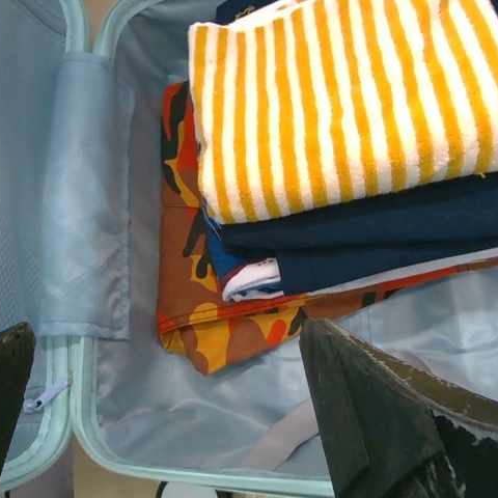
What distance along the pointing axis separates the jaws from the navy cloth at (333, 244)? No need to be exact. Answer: Approximately 12 centimeters.
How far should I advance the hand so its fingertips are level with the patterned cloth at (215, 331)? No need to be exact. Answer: 12 centimeters from the fingertips.
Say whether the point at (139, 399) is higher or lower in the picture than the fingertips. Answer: In the picture, the point at (139, 399) appears lower than the fingertips.
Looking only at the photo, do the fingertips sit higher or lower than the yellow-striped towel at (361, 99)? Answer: The fingertips are lower in the photo.
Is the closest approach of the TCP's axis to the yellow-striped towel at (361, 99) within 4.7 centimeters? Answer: no
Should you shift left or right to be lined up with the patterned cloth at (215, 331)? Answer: Right, no doubt.
